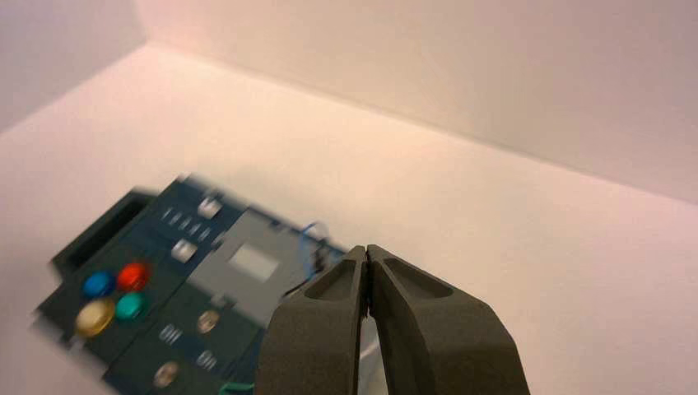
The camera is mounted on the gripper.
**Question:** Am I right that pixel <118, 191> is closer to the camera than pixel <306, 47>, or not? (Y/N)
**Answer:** Y

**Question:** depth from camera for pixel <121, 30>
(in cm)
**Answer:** 74.2 cm

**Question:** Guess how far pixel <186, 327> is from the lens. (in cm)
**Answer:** 32.8 cm

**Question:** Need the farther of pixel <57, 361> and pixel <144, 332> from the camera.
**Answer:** pixel <57, 361>

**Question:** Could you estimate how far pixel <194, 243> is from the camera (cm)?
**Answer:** 38.2 cm

